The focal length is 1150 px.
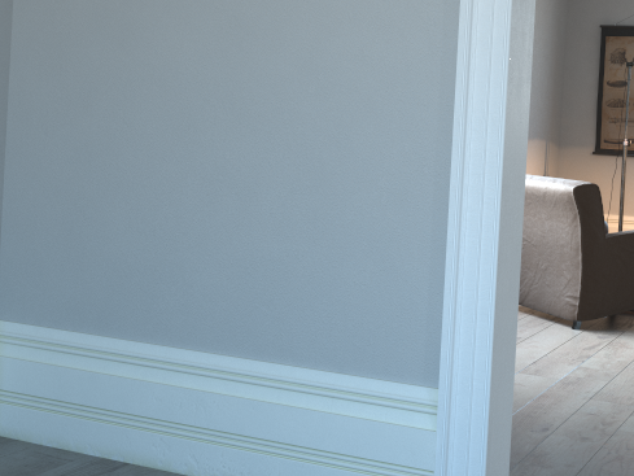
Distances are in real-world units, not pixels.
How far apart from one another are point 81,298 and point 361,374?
3.16 ft

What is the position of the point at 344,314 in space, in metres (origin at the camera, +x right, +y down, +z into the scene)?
(0.08, 0.21, 3.23)

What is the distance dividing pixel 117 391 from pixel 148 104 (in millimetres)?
867

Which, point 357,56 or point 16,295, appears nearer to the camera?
point 357,56

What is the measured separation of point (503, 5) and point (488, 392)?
101 cm

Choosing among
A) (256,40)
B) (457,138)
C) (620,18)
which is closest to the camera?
(457,138)

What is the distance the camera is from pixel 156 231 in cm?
348

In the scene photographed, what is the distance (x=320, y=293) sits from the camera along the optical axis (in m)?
3.26

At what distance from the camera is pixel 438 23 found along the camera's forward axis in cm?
304

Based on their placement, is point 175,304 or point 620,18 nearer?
point 175,304

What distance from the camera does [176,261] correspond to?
3.46 meters

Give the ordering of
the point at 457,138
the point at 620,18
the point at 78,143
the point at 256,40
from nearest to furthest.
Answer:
the point at 457,138 < the point at 256,40 < the point at 78,143 < the point at 620,18

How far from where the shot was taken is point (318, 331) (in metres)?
3.27

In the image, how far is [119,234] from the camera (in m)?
3.54

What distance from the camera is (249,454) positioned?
3.34m

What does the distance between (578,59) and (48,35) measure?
23.7 feet

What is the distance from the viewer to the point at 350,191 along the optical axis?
126 inches

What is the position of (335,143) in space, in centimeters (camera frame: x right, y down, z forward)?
(5, -26, 320)

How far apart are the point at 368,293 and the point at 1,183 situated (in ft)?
4.31

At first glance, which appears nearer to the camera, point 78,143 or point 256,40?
point 256,40

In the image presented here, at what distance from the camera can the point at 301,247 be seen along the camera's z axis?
327 centimetres

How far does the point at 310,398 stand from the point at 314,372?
72 mm

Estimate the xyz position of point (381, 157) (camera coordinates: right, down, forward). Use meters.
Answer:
(0.18, -0.22, 3.15)
